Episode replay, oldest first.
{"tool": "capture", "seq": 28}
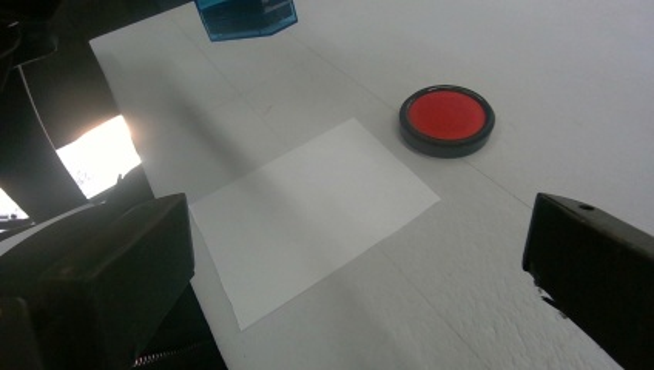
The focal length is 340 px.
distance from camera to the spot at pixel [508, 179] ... 23 centimeters
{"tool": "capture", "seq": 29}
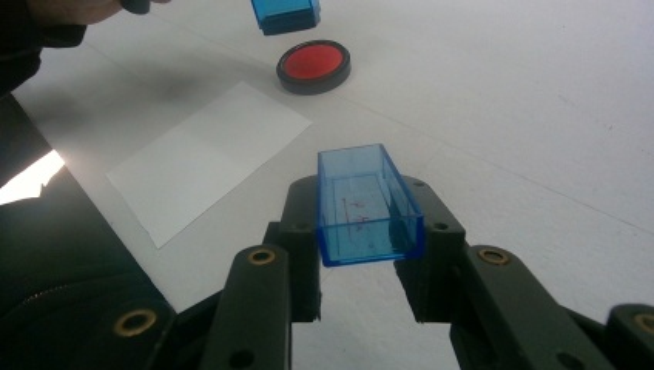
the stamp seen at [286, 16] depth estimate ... 27 centimeters
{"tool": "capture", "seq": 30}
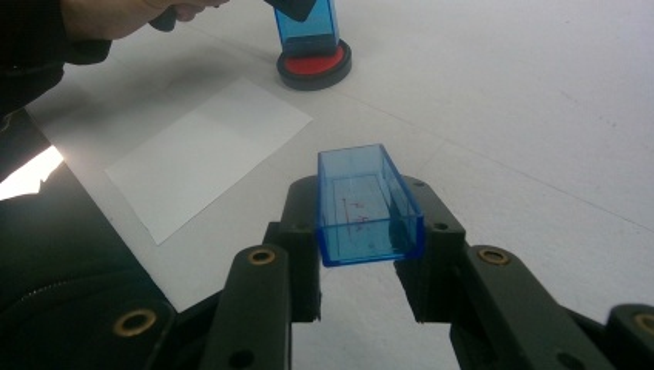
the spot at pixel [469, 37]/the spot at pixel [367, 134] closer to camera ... the spot at pixel [367, 134]
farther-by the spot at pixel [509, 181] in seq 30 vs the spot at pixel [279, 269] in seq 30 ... 14 centimeters
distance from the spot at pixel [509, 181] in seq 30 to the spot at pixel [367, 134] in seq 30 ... 10 centimeters
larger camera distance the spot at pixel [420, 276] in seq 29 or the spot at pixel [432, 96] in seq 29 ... the spot at pixel [432, 96] in seq 29
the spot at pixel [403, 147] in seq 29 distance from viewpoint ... 24 centimeters
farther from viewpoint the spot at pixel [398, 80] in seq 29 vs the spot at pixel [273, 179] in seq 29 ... the spot at pixel [398, 80] in seq 29
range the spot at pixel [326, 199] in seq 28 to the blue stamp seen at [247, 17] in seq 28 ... 12 centimeters
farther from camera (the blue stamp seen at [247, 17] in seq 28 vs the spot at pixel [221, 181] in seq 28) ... the spot at pixel [221, 181] in seq 28
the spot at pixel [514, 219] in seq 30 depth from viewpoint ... 19 centimeters
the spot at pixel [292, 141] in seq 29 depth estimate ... 27 centimeters
